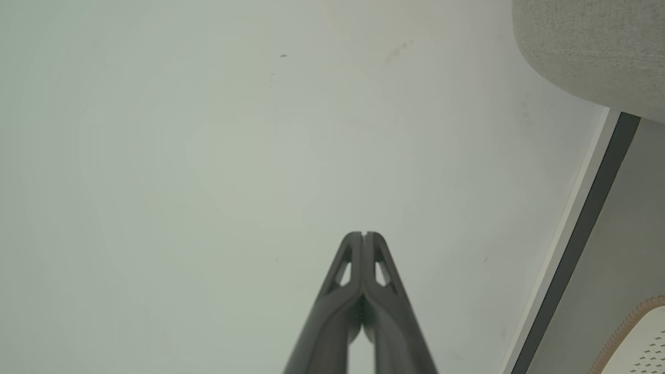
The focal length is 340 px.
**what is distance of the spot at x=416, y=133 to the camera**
Close to 55 centimeters.

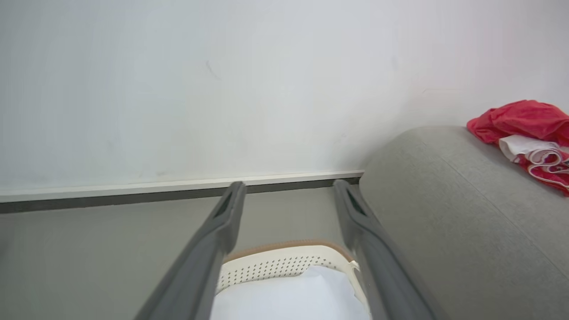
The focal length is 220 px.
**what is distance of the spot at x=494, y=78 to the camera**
Close to 66 centimeters.

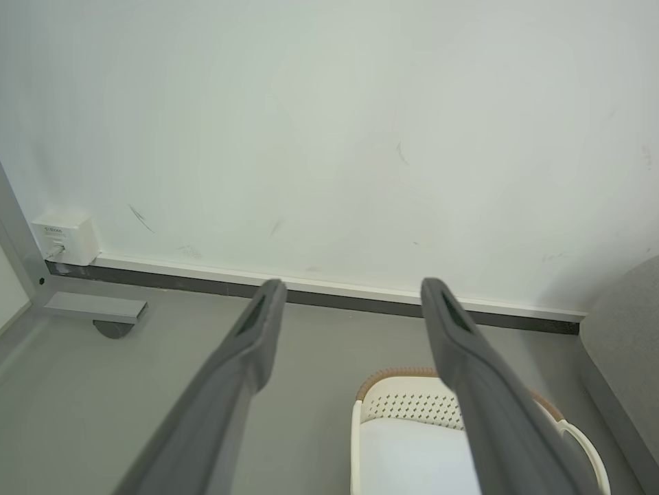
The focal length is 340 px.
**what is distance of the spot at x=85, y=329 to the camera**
Close to 65 centimeters.

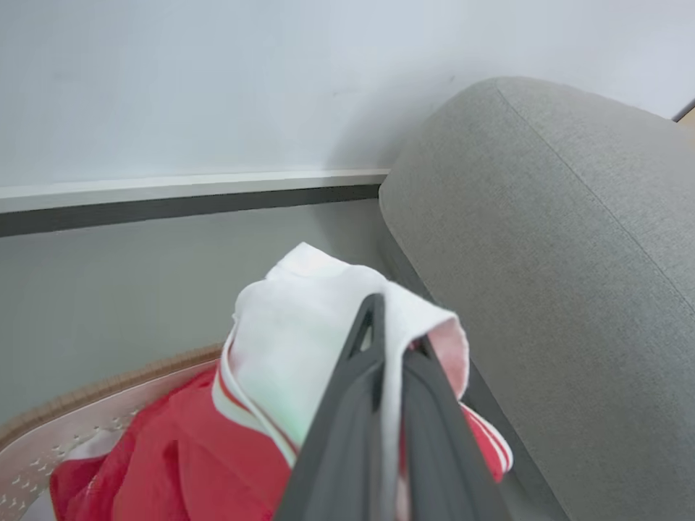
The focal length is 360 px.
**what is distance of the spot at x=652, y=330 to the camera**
Close to 28 centimeters.

